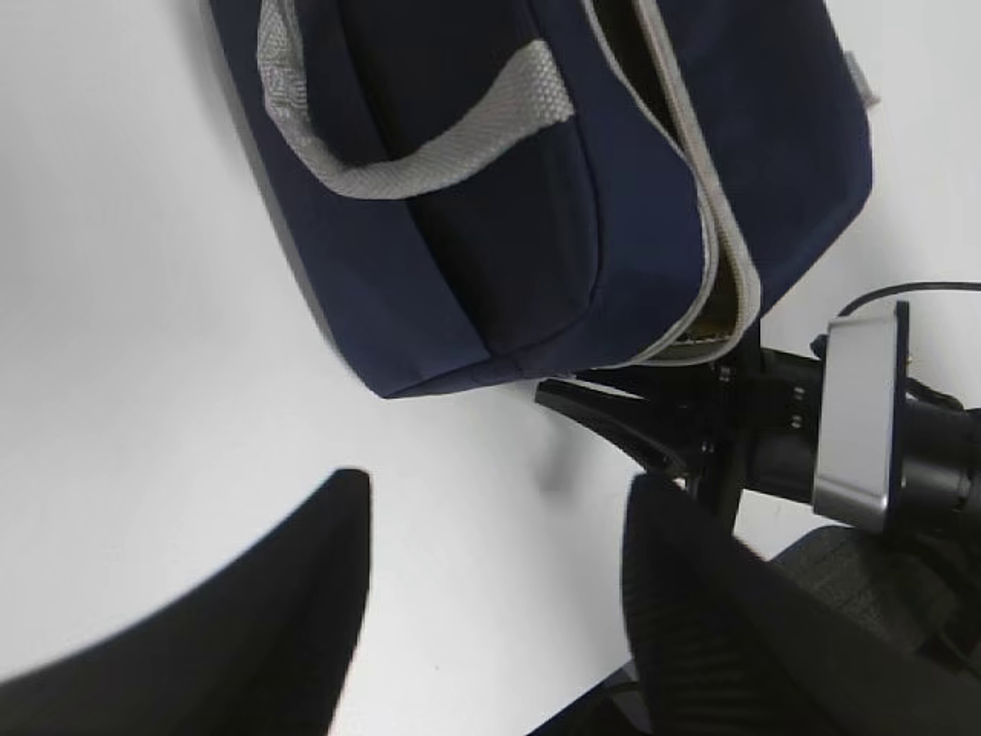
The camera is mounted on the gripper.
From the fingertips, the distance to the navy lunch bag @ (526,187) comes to 11.0cm.
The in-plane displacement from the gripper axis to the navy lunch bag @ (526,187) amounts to 0.7cm to the right and 3.9cm up.
